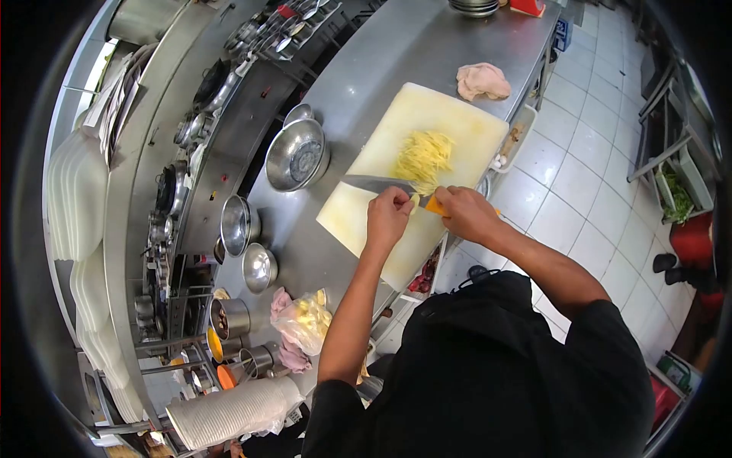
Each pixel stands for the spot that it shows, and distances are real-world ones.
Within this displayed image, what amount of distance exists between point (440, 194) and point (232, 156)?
173.2cm

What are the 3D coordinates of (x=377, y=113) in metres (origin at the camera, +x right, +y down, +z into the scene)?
(0.012, -0.350, 0.623)

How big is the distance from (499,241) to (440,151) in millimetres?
254

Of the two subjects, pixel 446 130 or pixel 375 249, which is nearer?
pixel 375 249

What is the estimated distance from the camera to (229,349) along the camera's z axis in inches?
35.13

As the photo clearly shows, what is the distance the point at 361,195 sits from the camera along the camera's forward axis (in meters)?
0.581

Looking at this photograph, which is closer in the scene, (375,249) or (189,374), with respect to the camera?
(375,249)

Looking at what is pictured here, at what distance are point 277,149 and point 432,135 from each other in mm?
483

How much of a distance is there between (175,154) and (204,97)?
1.082 meters

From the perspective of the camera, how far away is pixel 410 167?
1.696ft

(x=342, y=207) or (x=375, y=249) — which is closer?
(x=375, y=249)

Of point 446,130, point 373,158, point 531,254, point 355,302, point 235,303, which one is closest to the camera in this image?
point 531,254

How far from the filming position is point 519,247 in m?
0.310

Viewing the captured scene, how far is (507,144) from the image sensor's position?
1016 mm

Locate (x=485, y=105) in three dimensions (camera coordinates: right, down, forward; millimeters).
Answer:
(282, -319, 472)

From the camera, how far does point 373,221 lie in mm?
414

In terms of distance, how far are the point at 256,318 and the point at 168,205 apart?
5.151 ft

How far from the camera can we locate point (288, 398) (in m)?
0.596

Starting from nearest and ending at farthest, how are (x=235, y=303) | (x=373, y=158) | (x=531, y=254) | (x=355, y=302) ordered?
(x=531, y=254) → (x=355, y=302) → (x=373, y=158) → (x=235, y=303)

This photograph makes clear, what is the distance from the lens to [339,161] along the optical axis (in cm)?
65.4

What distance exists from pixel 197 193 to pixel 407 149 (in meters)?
1.733

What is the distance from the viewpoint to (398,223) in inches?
16.07

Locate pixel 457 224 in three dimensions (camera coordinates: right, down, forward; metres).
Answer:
(0.140, -0.015, 0.371)
